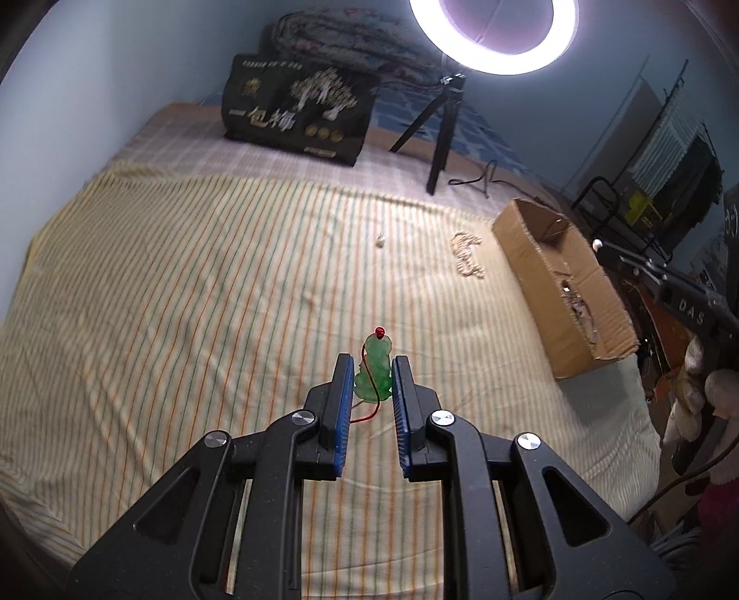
1. In this picture, how far from the camera is the surface at (487, 277)?
a: 33.6 centimeters
b: 20.3 centimeters
a
2. Is the surface at (504, 392) nearer the camera than the surface at (426, 461), or is it the reverse?
a: the surface at (504, 392)
b: the surface at (426, 461)
b
3. Depth estimate for the surface at (161, 427), please.
a: 8.4 centimeters
b: 14.7 centimeters
b
4. For this photo, is the surface at (544, 341) or the surface at (331, 525) closer to the camera?
a: the surface at (544, 341)
b: the surface at (331, 525)
b
